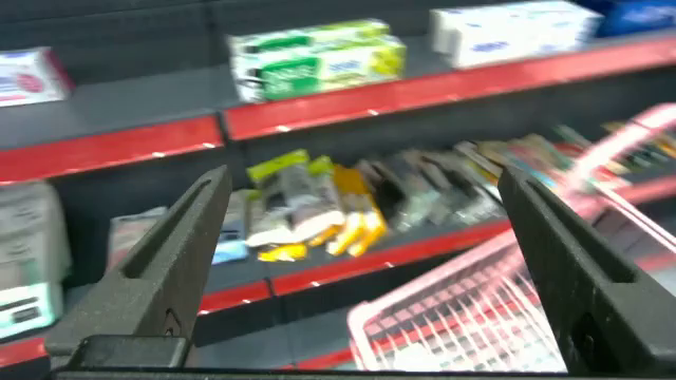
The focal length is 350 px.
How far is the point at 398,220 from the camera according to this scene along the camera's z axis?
803 mm

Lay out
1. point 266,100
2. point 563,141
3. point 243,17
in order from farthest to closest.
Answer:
point 563,141, point 243,17, point 266,100

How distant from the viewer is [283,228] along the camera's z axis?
80.4 centimetres

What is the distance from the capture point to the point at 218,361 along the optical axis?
3.373 ft

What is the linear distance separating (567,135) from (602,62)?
511 millimetres

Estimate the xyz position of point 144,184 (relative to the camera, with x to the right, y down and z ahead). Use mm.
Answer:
(-468, -14, 865)

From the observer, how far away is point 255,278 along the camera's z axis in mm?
767

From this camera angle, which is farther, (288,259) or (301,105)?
(288,259)

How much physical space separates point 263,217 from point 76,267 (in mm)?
438

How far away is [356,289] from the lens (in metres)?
1.107

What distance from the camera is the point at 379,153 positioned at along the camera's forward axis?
3.164ft

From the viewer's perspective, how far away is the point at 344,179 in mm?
889

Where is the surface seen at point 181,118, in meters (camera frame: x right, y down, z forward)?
(-0.201, -0.094, 0.462)

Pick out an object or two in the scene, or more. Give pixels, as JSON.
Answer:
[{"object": "pink cart", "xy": [507, 316]}]

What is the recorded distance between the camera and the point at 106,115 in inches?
18.72

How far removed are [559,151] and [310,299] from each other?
839 millimetres

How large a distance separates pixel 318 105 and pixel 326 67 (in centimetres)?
5.2

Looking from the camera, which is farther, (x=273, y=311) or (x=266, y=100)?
(x=273, y=311)
